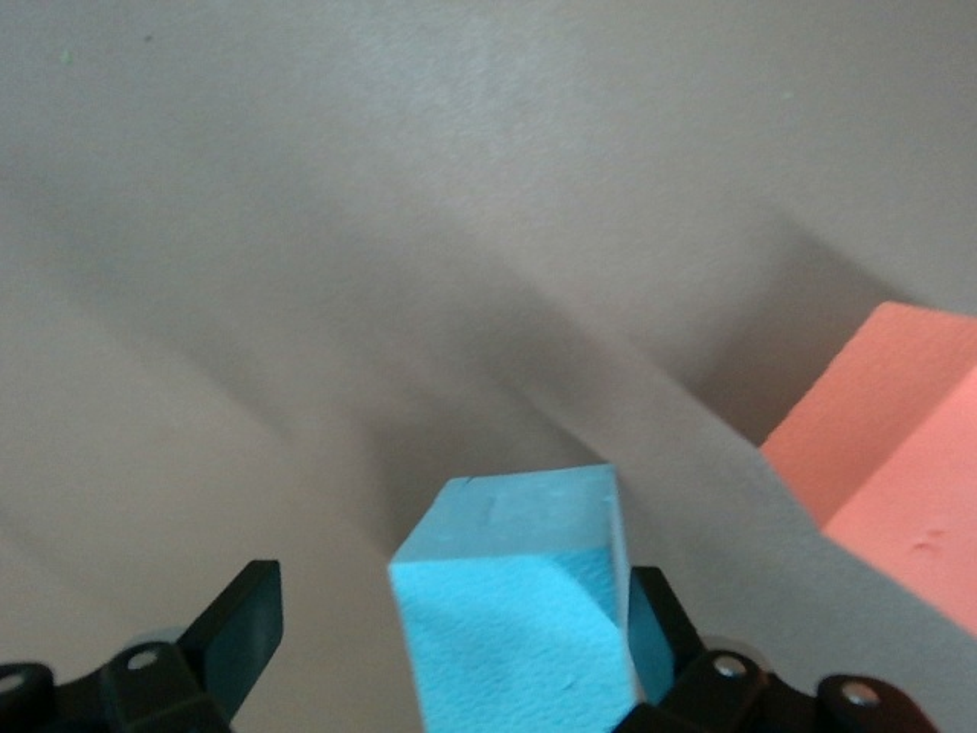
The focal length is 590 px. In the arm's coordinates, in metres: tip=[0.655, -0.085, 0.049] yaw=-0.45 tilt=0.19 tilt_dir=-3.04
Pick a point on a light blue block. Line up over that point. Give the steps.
Light blue block: at (510, 573)
Going straight down, the gripper lands at: (456, 596)
Error right in the picture ≈ 0.017 m
Error up in the picture ≈ 0.013 m
Picture right, in the arm's axes = (cos(yaw), sin(yaw)) = (cos(-0.45), sin(-0.45)) = (0.900, -0.435)
Picture up, in the arm's axes = (-sin(yaw), cos(yaw)) = (0.435, 0.900)
Move = error right × picture right + error up × picture up = 0.017 × (0.900, -0.435) + 0.013 × (0.435, 0.900) = (0.021, 0.004) m
Target = tip + move = (0.655, -0.085) + (0.021, 0.004) = (0.676, -0.081) m
Distance to move = √(0.021² + 0.004²) = 0.021 m
Lined up before the move (within 0.02 m)? 0.021 ≥ 0.02, so no
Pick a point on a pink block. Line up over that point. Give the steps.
Pink block: at (873, 451)
Going straight down, the gripper lands at: (456, 596)
Error right in the picture ≈ 0.102 m
Error up in the picture ≈ 0.046 m
Picture right, in the arm's axes = (cos(yaw), sin(yaw)) = (cos(-0.45), sin(-0.45)) = (0.900, -0.435)
Picture up, in the arm's axes = (-sin(yaw), cos(yaw)) = (0.435, 0.900)
Move = error right × picture right + error up × picture up = 0.102 × (0.900, -0.435) + 0.046 × (0.435, 0.900) = (0.112, -0.003) m
Target = tip + move = (0.655, -0.085) + (0.112, -0.003) = (0.767, -0.088) m
Distance to move = √(0.112² + (-0.003)²) = 0.112 m
Lined up before the move (within 0.02 m)? 0.112 ≥ 0.02, so no
